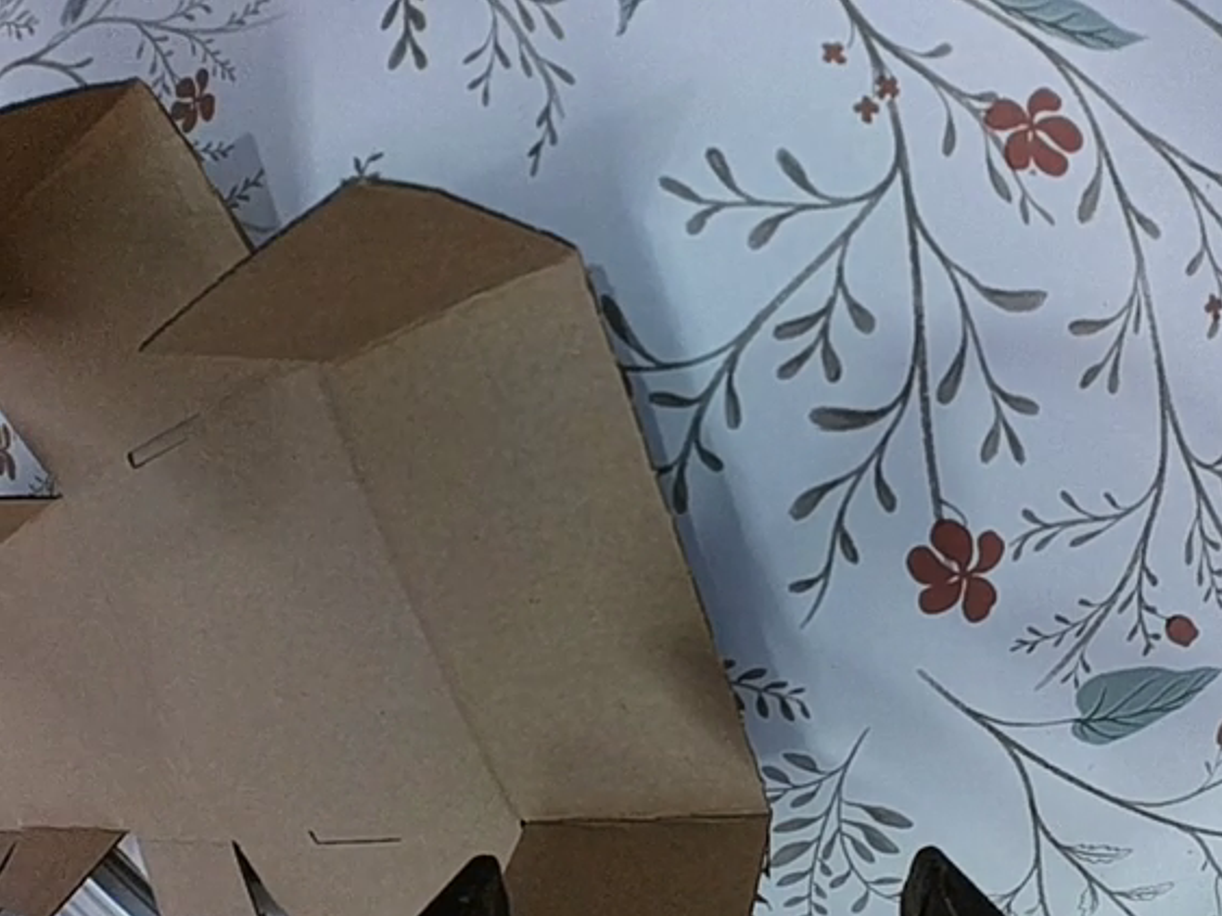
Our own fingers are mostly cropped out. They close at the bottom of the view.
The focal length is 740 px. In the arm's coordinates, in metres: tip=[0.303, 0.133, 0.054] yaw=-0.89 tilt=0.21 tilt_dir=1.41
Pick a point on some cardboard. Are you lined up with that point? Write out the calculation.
Cardboard: at (352, 617)
Where the gripper would land: (732, 739)
Gap right in the image ≈ -0.079 m
Gap up in the image ≈ 0.017 m
Image right, in the arm's axes = (cos(yaw), sin(yaw)) = (cos(-0.89), sin(-0.89)) = (0.629, -0.777)
Image up, in the arm's axes = (-sin(yaw), cos(yaw)) = (0.777, 0.629)
Move = gap right × image right + gap up × image up = -0.079 × (0.629, -0.777) + 0.017 × (0.777, 0.629) = (-0.036, 0.072) m
Target = tip + move = (0.303, 0.133) + (-0.036, 0.072) = (0.267, 0.205) m
Length of the move = √((-0.036)² + 0.072²) = 0.080 m
Lined up (within 0.02 m)? 0.080 ≥ 0.02, so no
